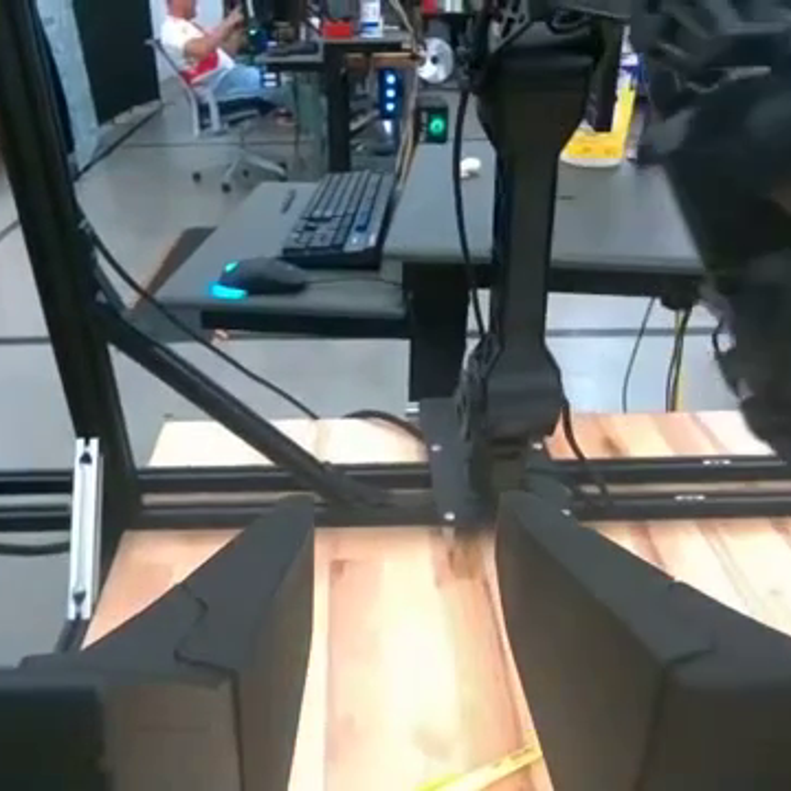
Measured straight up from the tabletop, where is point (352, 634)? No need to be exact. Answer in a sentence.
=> It's 0 mm up.
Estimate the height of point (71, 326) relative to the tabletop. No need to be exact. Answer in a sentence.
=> Its height is 209 mm.
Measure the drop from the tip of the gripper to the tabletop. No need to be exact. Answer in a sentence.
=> I'd estimate 388 mm.
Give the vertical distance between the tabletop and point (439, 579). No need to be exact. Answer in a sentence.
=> It's 0 mm up.
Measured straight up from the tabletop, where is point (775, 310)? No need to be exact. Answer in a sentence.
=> It's 347 mm up.
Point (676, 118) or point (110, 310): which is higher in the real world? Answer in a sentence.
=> Point (676, 118) is higher.
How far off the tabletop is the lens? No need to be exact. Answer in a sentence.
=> It's 462 mm up.
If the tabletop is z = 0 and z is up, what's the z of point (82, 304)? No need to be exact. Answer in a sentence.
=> It's 227 mm up.
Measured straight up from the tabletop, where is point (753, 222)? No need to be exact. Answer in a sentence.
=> It's 378 mm up.
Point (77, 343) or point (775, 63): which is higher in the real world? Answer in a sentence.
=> Point (775, 63) is higher.
